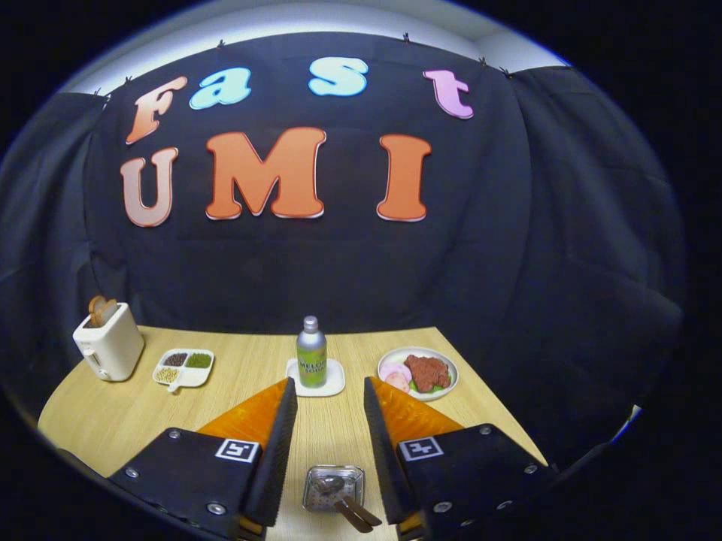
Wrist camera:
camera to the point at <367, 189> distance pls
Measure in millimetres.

roughly 666 millimetres

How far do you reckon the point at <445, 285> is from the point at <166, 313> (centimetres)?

roughly 106.1 centimetres

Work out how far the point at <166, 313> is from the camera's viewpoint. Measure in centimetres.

roughly 72.6 centimetres

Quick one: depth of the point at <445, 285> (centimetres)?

roughly 83.3 centimetres

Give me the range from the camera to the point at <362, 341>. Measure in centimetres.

roughly 68.5 centimetres

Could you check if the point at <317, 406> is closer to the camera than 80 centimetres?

yes

